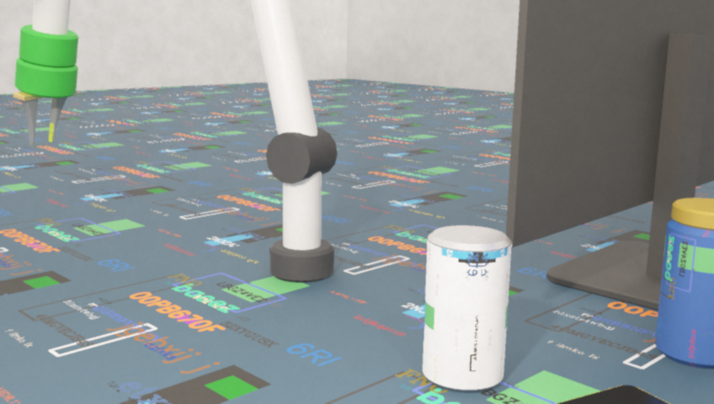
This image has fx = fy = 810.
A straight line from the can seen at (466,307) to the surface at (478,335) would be 2.5cm long.
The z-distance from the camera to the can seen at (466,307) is 61.8cm.
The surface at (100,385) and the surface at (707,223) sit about 51.0cm from each other.
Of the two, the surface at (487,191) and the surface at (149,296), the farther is the surface at (487,191).
